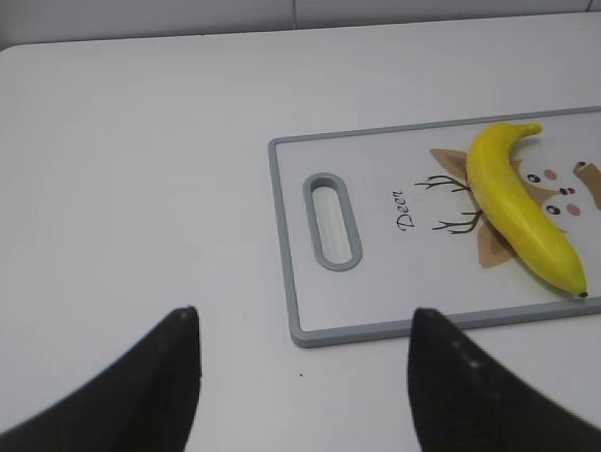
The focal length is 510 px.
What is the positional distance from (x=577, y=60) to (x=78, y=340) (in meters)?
0.603

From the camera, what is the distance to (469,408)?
92 mm

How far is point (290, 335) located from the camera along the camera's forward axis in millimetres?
375

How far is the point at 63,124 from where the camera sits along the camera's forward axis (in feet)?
1.754

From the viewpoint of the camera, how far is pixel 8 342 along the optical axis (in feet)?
1.230

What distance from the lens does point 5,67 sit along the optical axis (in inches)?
23.79

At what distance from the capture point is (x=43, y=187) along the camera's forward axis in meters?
0.475

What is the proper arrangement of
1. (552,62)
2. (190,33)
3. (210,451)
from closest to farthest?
(210,451) → (552,62) → (190,33)

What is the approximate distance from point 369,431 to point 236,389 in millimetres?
92

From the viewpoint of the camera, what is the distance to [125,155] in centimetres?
50.1

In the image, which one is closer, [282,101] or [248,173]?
[248,173]

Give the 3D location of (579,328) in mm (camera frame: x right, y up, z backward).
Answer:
(206, -75, -383)

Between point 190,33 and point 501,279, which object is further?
point 190,33

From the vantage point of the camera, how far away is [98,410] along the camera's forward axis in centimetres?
8.2

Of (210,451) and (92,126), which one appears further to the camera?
(92,126)

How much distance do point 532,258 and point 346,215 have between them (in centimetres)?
14.8

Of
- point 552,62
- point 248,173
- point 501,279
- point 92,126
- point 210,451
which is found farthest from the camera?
point 552,62

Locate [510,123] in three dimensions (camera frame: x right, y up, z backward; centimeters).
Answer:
(21.5, 10.5, -52.2)

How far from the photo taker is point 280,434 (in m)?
0.332

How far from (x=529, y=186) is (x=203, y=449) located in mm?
349

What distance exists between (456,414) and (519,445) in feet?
0.055

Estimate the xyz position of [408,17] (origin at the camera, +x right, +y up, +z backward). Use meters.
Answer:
(0.143, 0.276, -0.669)

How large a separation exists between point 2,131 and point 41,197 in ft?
0.393
